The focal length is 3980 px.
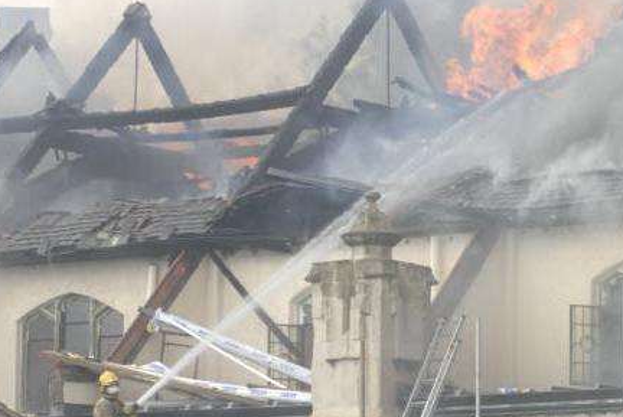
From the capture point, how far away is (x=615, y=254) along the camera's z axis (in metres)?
60.9

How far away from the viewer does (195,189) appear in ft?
245

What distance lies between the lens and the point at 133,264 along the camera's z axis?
223ft

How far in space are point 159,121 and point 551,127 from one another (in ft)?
32.6

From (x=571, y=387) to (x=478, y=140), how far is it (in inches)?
350

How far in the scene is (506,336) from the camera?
6174cm

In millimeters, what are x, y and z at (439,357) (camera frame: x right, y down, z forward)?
(1850, 2154, 57706)

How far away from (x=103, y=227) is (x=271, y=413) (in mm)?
11122

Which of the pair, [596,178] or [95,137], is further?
[95,137]

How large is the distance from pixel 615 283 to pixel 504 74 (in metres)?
11.9

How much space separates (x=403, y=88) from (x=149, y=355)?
371 inches

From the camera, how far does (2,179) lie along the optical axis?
244 ft

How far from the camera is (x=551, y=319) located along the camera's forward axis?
202 ft

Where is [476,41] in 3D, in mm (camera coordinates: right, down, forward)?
(3029, -3070, 72993)

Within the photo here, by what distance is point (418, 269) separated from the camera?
188 ft

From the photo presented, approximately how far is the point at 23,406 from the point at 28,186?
20.9 ft

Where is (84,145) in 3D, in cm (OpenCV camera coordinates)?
(-425, -119, 7456)

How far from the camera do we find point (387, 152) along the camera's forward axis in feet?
228

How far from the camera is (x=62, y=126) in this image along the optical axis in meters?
73.7
